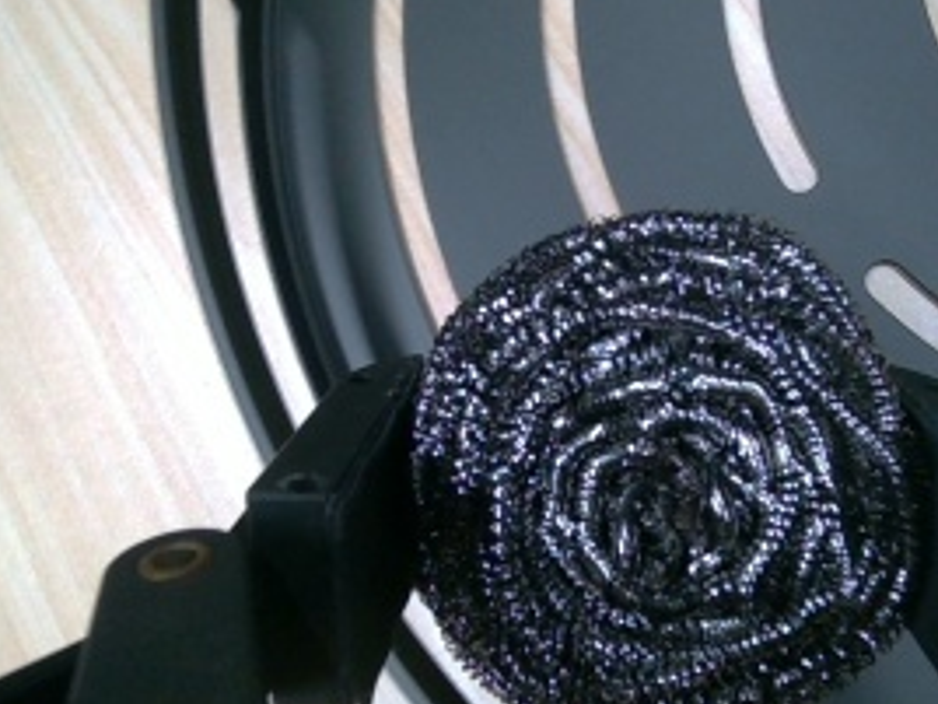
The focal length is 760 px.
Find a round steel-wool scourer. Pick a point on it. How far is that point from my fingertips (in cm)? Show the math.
Where the fingertips would meet: at (622, 397), depth ~ 11.2 cm
Round steel-wool scourer: at (663, 474), depth ~ 6.3 cm
Ahead = object depth - fingertip depth = 6.3 - 11.2 = -4.9 cm
Right of the fingertips ~ 0.0 cm
Down from the fingertips ~ 0.4 cm
Total distance = sqrt(ahead**2 + right**2 + down**2) = sqrt((-4.9)**2 + 0.0**2 + 0.4**2) = 4.9 cm
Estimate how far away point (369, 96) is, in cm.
17.6
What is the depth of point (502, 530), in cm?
6.6
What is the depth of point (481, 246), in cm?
16.8
